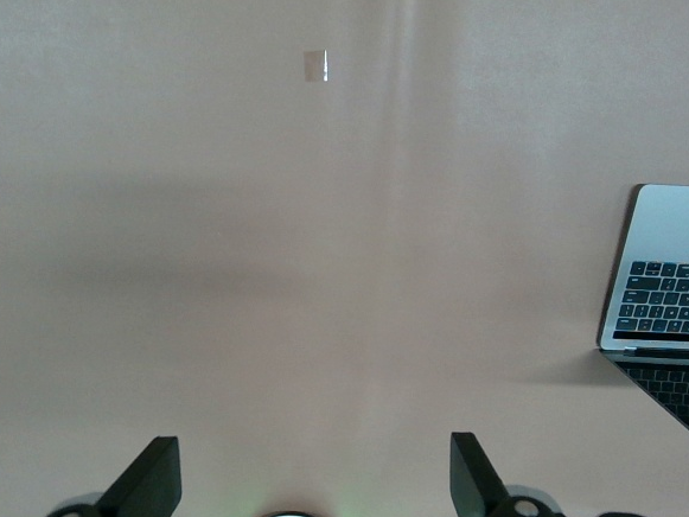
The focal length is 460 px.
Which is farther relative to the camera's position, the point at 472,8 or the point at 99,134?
the point at 99,134

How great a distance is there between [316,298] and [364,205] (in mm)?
128

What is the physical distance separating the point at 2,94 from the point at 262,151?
11.11 inches

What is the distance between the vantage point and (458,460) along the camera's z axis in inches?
5.36

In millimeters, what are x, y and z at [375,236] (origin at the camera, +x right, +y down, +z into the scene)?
(36, -25, 541)

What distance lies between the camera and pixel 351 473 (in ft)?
2.104

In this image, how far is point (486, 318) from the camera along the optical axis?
0.571 m

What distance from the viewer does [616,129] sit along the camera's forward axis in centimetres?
50.5

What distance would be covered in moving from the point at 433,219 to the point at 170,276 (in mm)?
322

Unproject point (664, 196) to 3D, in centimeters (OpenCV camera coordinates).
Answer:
(36.6, -7.1, 52.1)

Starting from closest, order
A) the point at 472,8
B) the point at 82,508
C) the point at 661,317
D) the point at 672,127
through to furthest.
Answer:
the point at 82,508, the point at 472,8, the point at 672,127, the point at 661,317

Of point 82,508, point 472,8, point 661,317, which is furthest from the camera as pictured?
point 661,317

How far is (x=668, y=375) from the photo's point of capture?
529 millimetres

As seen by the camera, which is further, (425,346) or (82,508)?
(425,346)

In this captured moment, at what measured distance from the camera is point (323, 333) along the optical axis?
577 mm

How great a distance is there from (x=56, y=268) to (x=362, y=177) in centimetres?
38.4

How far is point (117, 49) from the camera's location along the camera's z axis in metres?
0.482

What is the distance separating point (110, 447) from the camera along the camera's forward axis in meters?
0.628

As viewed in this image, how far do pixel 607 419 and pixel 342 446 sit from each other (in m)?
0.365

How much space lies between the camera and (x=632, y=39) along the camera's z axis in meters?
0.479

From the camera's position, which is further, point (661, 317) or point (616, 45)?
point (661, 317)

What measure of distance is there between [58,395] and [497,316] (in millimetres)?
583

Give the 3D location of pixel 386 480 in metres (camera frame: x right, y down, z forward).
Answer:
(0.059, 0.317, 0.645)
